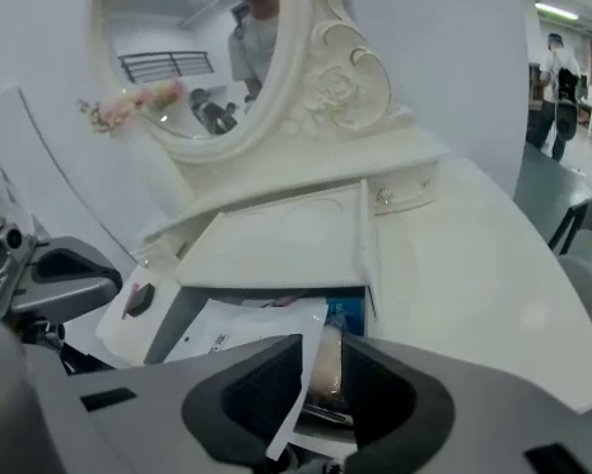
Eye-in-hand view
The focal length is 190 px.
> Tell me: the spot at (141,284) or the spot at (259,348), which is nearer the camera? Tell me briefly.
the spot at (259,348)
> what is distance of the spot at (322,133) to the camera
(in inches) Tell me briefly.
Depth: 12.8 inches.
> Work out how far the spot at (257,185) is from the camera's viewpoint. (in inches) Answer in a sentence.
The spot at (257,185) sits about 12.9 inches away.
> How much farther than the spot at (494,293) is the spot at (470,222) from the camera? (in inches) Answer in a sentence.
The spot at (470,222) sits 2.7 inches further back.
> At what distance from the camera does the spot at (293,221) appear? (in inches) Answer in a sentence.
It's 9.0 inches away.
